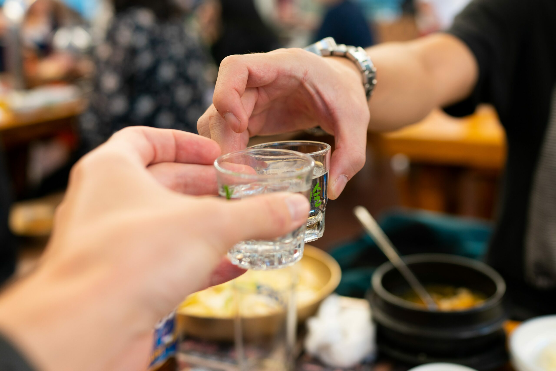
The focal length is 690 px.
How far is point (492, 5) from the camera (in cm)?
77.4
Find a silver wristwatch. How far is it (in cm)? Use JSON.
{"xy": [352, 56], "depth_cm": 57.8}
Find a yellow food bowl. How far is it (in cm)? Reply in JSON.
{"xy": [222, 311], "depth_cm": 63.8}
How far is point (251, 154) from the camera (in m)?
0.461
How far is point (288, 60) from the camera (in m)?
0.496
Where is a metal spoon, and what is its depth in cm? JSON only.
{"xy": [393, 254], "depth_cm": 67.0}
